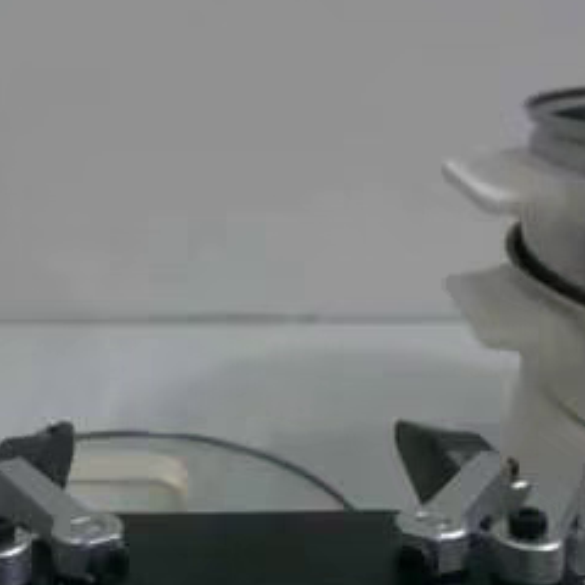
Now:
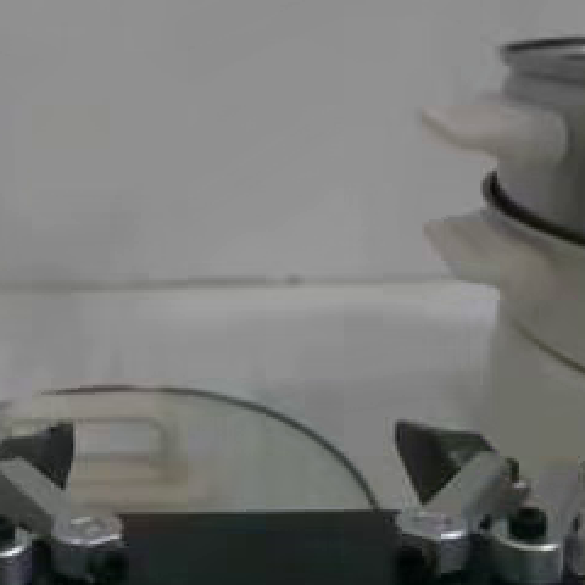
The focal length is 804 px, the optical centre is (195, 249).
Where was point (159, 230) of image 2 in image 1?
[172, 266]
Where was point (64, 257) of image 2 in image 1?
[76, 292]
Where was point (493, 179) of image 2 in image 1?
[517, 235]
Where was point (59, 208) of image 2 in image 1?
[72, 243]
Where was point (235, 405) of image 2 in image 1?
[247, 456]
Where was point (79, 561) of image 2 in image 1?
on the gripper
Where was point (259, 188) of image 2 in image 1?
[274, 226]
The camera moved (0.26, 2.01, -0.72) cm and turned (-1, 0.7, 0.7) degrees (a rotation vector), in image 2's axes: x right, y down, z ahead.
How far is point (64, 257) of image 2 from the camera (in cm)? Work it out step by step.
Match in image 1: (76, 292)
Lens distortion: small
With the camera's turn undone = (76, 292) rotated by (1, -0.7, -0.7) degrees = (66, 280)
Shift in y = 280 - 257 = 23 px
Pixels from centre = 280 - 249 = 31 px
Depth = (focal length * move down - pixels from centre * move ahead) / shift = (804 * 2.01 - 31 * (-0.72)) / 23 = (1616.04 - (-22.32)) / 23 = 1638.36 / 23 = 71.2 cm
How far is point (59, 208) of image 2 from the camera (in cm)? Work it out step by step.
Match in image 1: (72, 243)
Lens distortion: small
With the camera's turn undone = (72, 243) rotated by (1, -0.7, -0.7) degrees = (62, 231)
Shift in y = 231 - 208 = 23 px
Pixels from centre = 231 - 249 = -18 px
Depth = (focal length * move down - pixels from centre * move ahead) / shift = (804 * 2.01 - (-18) * (-0.72)) / 23 = (1616.04 - 12.96) / 23 = 1603.08 / 23 = 69.7 cm
